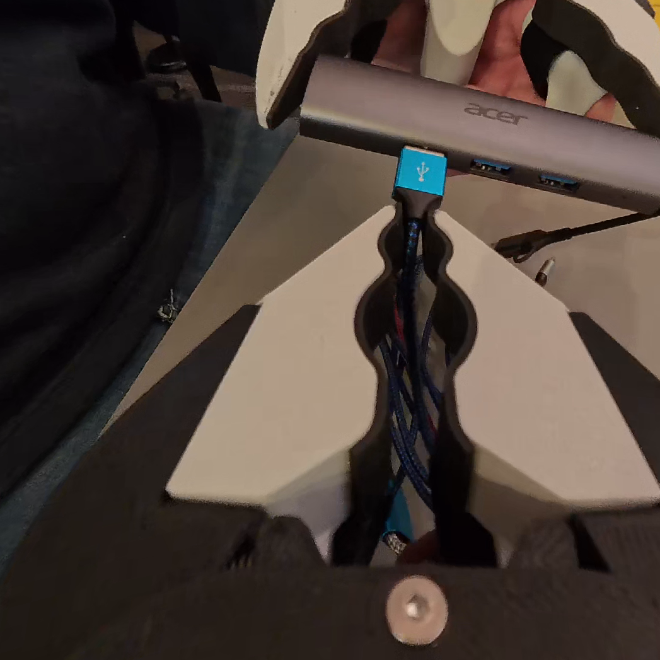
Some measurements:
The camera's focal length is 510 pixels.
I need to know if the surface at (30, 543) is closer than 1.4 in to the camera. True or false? false
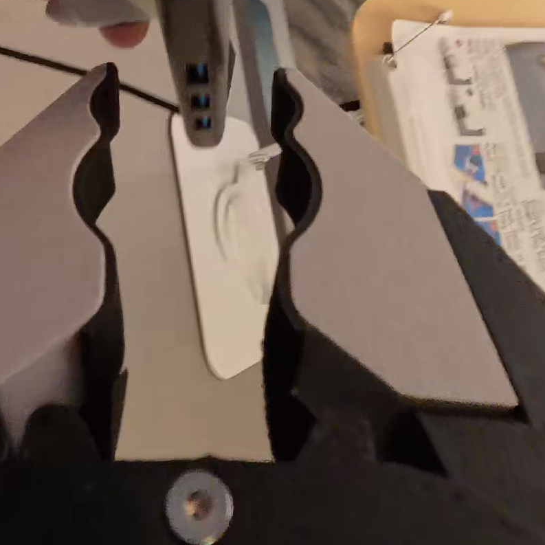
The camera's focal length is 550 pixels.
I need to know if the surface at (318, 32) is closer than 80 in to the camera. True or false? false
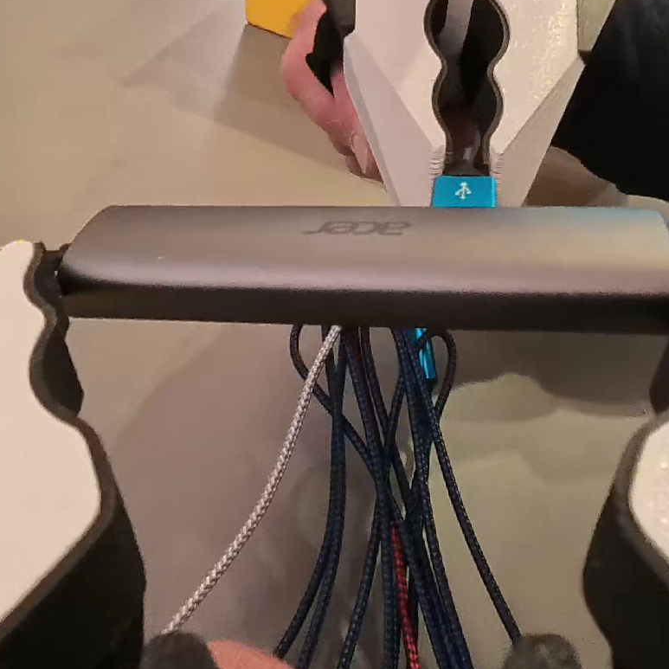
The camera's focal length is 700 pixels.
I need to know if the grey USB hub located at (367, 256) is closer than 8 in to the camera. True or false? true
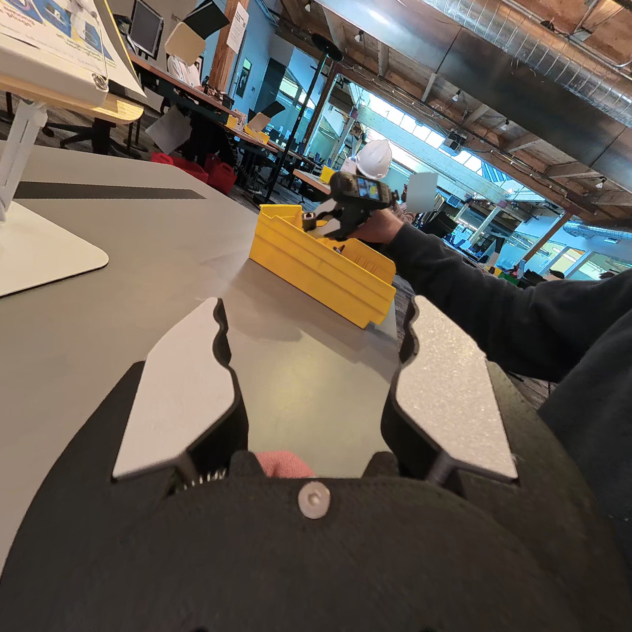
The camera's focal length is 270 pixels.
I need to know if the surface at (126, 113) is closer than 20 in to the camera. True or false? true
